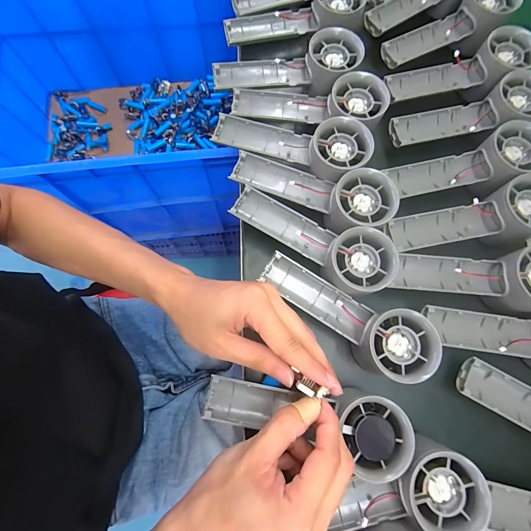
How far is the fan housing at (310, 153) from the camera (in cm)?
30.5
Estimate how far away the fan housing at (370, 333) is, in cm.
27.2
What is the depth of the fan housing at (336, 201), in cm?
29.2
